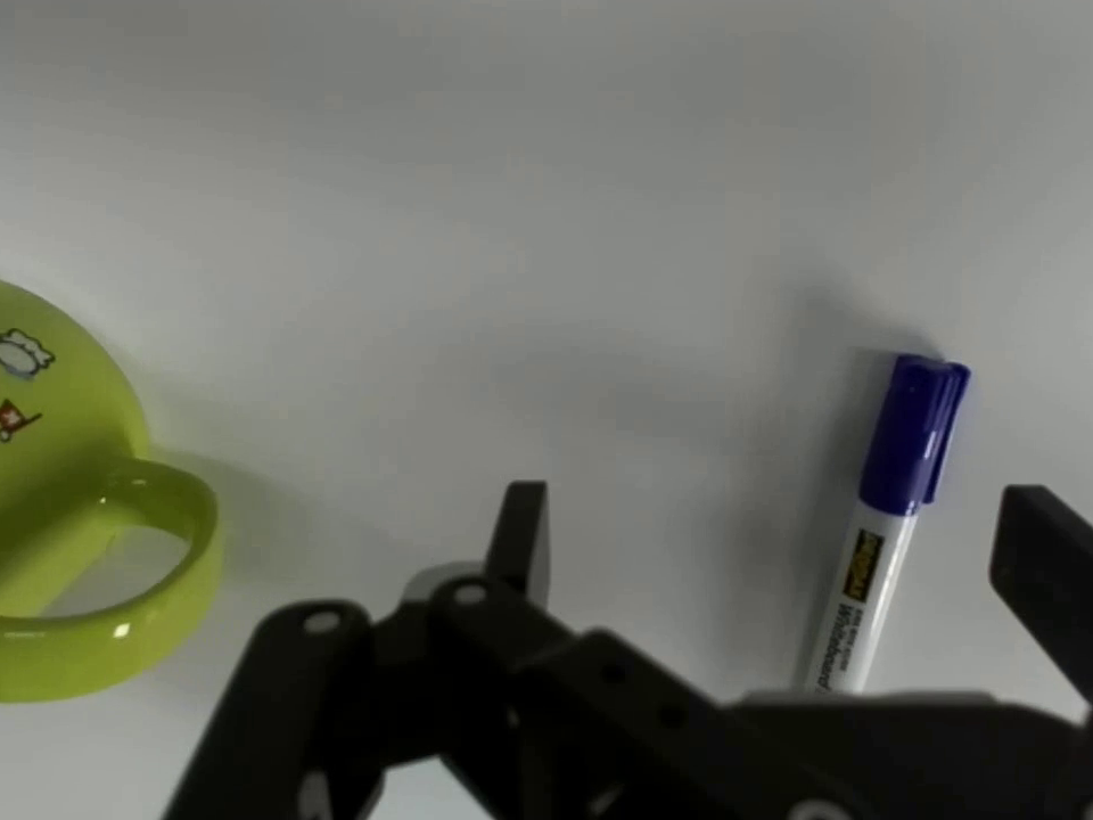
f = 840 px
- How long is it, the dark blue-purple cap? Report lengths in cm. Digits only.
= 3.9
- How wide is the dark blue-purple cap, for grasping purposes? Report lengths in cm. Digits only.
= 1.8
- Need the farther of the dark blue-purple cap and the cup from the camera.
= dark blue-purple cap
